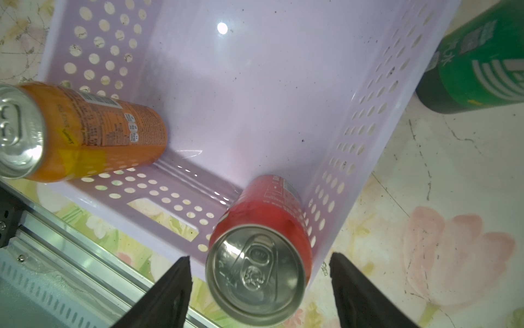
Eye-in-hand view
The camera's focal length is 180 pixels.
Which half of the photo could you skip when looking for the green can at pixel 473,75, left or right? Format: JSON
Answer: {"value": "left"}
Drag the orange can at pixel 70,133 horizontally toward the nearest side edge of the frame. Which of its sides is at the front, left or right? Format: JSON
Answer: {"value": "left"}
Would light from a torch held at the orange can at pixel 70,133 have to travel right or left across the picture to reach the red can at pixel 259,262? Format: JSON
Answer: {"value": "right"}
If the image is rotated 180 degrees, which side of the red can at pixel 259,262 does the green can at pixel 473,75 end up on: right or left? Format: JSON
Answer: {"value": "left"}
